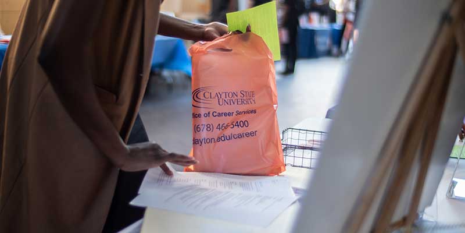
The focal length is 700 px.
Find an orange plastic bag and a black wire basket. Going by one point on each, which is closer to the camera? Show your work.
Orange plastic bag: pixel (235, 107), depth ~ 160.7 cm
Black wire basket: pixel (302, 147), depth ~ 177.1 cm
Comparison: 160.7 < 177.1
Closer to the camera: orange plastic bag
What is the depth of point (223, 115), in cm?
160.4
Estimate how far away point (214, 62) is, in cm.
159.5
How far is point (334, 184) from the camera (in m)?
1.048
